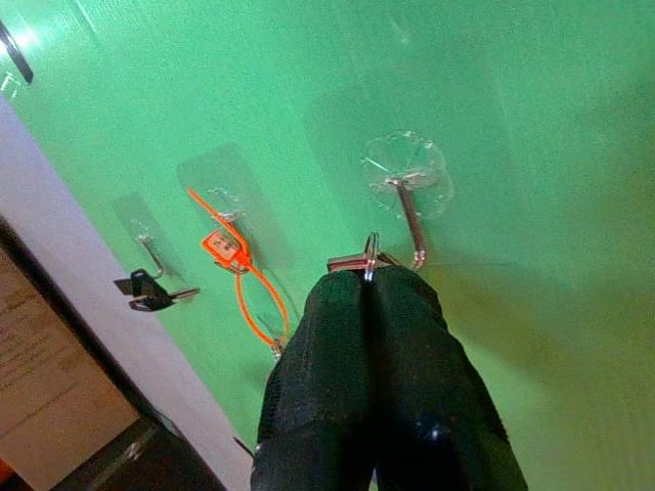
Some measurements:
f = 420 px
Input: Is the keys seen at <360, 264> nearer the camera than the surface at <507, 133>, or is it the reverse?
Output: The surface at <507, 133> sits closer.
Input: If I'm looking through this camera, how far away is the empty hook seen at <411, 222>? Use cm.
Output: That's 10.5 centimeters.
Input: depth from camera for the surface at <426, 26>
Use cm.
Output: About 7.7 centimeters from the camera.
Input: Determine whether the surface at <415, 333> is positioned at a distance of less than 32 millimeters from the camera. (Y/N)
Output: N
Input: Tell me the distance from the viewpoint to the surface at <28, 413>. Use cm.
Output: It's about 60.4 centimeters away.
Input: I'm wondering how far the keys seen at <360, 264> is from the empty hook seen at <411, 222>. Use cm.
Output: I get 1.7 centimeters.
